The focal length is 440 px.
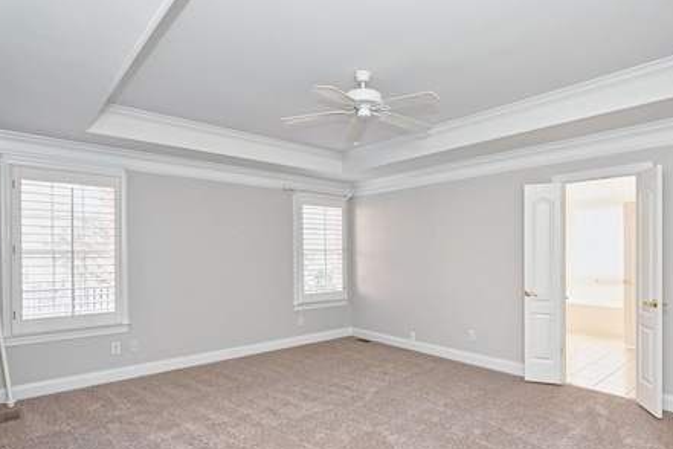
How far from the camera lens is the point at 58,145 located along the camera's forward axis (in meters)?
4.84

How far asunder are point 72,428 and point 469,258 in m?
4.31

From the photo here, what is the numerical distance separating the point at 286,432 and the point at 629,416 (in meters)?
2.92

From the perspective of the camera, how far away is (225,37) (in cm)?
307

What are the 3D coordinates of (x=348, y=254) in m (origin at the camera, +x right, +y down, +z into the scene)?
(0.23, 0.49, 7.23)

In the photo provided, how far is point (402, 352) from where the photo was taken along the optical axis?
5970 millimetres

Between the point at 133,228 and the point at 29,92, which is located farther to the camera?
the point at 133,228

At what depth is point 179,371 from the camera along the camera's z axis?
5353 millimetres

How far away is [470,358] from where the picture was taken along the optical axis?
17.4 feet

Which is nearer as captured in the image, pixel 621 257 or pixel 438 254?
pixel 438 254

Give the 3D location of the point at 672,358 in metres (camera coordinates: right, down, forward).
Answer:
(3.02, 1.20, 3.58)

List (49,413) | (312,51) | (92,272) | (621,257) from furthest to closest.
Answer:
(621,257) > (92,272) > (49,413) > (312,51)

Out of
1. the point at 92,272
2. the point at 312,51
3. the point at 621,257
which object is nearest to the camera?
the point at 312,51

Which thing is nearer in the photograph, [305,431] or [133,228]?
[305,431]

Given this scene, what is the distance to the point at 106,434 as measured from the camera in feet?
12.0

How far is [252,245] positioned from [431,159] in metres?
2.65

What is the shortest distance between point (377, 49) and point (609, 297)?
21.2ft

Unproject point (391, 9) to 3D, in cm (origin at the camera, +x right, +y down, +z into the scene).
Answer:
(34, -125, 264)

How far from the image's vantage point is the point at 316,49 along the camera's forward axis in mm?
3156

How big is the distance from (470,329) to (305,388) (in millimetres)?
2184

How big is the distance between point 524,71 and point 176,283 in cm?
444

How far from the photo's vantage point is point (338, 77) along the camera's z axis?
359cm

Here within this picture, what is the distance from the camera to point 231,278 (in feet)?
19.6
